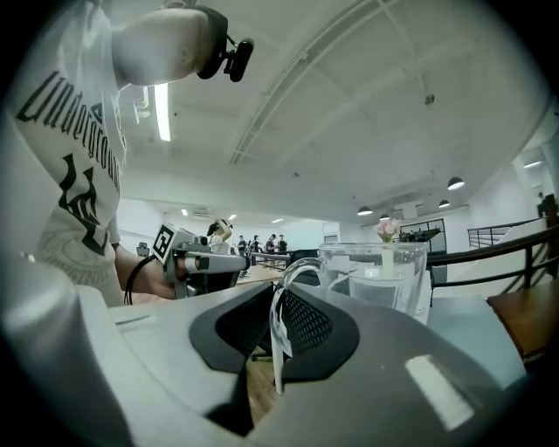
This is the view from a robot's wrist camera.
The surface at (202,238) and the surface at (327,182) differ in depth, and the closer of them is the surface at (202,238).
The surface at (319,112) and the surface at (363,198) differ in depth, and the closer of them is the surface at (319,112).
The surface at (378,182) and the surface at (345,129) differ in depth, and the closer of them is the surface at (345,129).
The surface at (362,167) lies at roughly 12 feet from the camera.
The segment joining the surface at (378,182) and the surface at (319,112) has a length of 12 feet.
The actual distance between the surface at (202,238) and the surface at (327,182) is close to 16 feet.
